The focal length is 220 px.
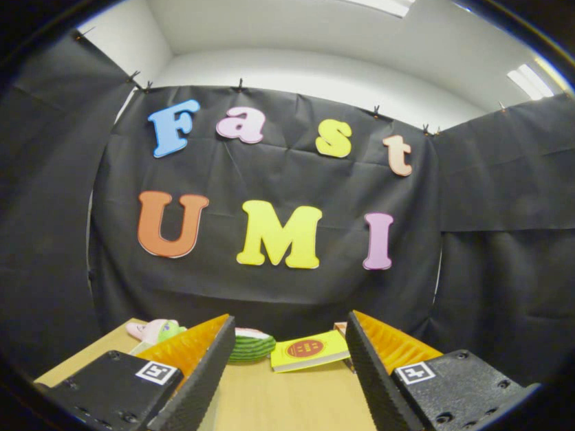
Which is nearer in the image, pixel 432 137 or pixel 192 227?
pixel 192 227

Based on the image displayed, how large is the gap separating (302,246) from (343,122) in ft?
2.697

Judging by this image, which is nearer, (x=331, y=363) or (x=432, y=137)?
(x=331, y=363)

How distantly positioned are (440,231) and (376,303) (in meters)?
0.617

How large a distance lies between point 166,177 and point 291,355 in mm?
992

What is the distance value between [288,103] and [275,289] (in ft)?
3.598

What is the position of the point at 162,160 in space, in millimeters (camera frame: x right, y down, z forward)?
(-602, -315, 920)

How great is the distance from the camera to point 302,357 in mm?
568

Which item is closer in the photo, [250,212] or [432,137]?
[250,212]

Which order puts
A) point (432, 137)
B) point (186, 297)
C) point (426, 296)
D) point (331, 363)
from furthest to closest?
point (432, 137) > point (426, 296) > point (186, 297) > point (331, 363)

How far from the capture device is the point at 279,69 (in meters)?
1.163

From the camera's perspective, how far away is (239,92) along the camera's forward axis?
105.9 cm

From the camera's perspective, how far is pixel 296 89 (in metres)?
1.136

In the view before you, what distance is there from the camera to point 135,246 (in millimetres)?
825

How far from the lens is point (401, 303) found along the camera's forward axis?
0.963 metres

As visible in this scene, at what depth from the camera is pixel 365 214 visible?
1026 millimetres

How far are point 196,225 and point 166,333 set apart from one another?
1.714ft

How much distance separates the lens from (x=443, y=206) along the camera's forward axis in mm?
1067

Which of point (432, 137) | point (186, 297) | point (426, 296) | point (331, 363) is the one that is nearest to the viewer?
point (331, 363)

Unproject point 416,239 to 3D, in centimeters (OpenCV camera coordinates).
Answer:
(69.4, 13.9, 104.3)

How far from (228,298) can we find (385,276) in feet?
2.455

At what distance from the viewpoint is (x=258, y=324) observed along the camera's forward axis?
83.1 cm

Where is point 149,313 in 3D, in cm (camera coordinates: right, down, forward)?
(-64.2, 50.2, 77.5)
